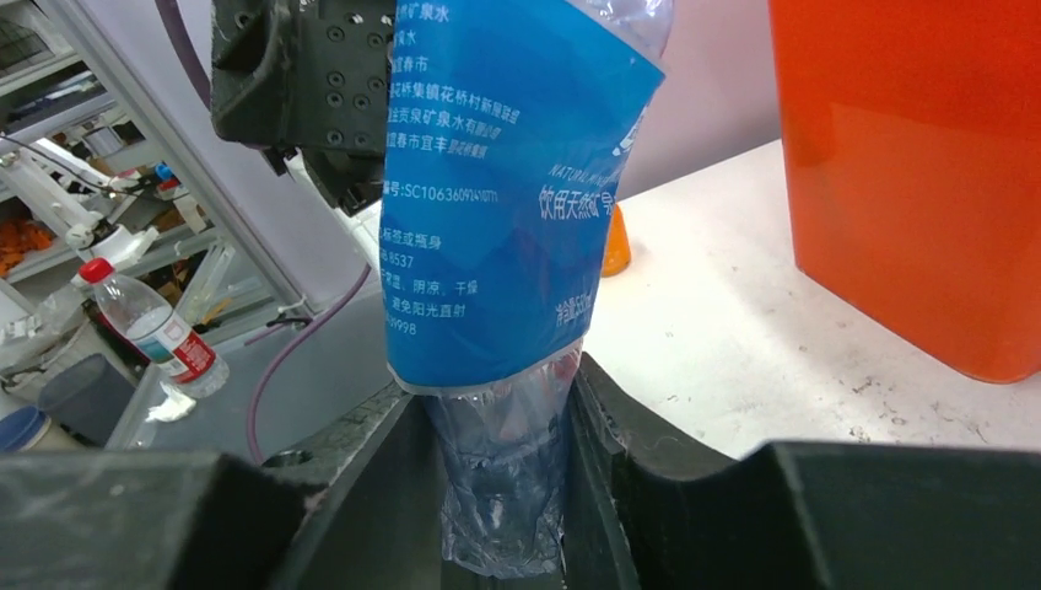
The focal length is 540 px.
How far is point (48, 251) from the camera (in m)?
2.362
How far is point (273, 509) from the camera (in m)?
0.044
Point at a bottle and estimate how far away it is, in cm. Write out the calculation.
Position in the image: (139, 312)
Edges: (86, 263), (217, 389)
Apparent size = √((217 - 86)² + (389 - 263)²) = 182 px
Actual size ≈ 22.8 cm
Distance from the camera = focal length × actual size / apparent size = 540 × 22.8 / 182 = 67.6 cm
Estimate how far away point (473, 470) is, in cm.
10.8
